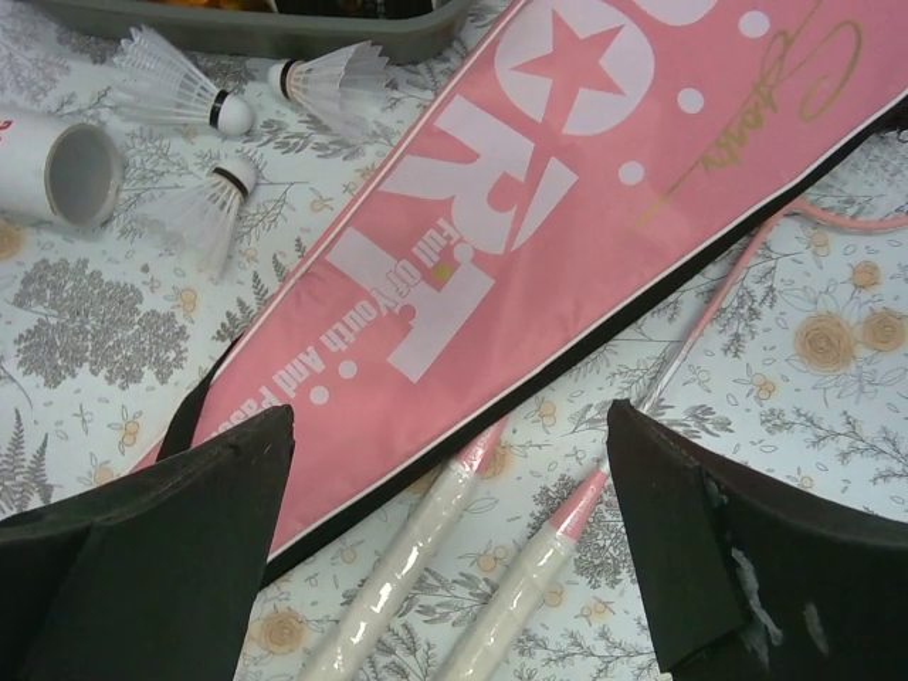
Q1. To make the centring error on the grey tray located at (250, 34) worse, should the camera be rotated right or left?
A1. right

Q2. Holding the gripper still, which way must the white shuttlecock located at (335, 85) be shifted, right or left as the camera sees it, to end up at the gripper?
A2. right

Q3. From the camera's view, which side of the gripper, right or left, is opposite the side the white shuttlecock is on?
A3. right

